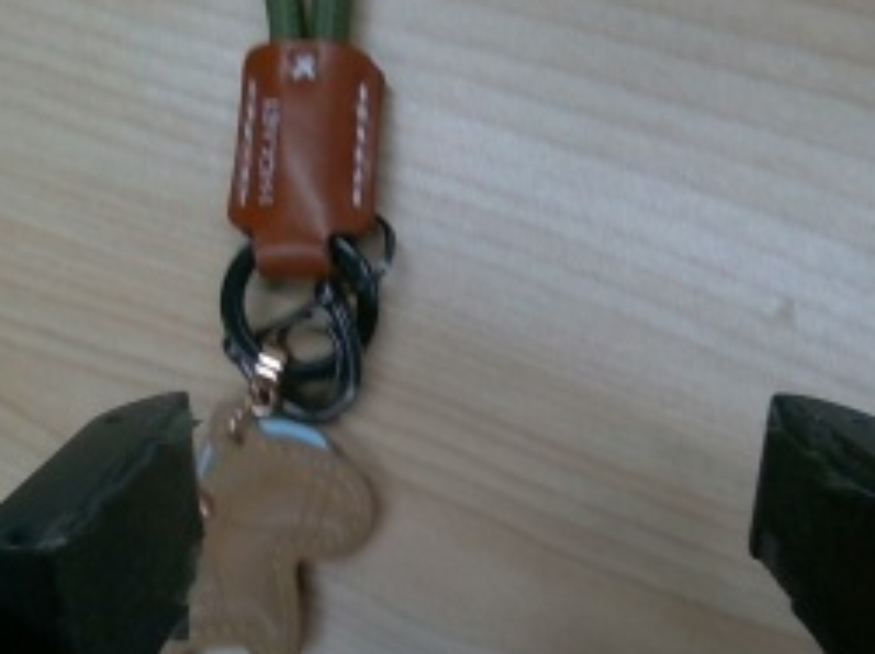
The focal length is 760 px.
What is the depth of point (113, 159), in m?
0.147
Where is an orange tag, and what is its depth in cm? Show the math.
Location: (309, 82)
Edge pixels: (295, 279), (314, 42)
Span in the image = sqrt((314 - 295)^2 + (279 - 42)^2) = 238 px
Real span ≈ 4.0 cm
Distance = focal length * real span / span in the image = 760 * 4.0 / 238 = 12.8 cm
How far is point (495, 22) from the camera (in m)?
0.134
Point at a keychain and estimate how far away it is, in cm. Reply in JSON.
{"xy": [285, 491], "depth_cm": 13.5}
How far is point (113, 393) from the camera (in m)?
0.146
